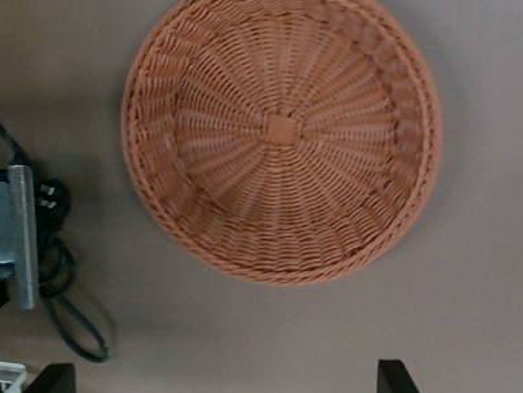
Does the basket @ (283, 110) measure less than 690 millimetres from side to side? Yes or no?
Yes
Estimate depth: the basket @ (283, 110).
Around 509 millimetres.
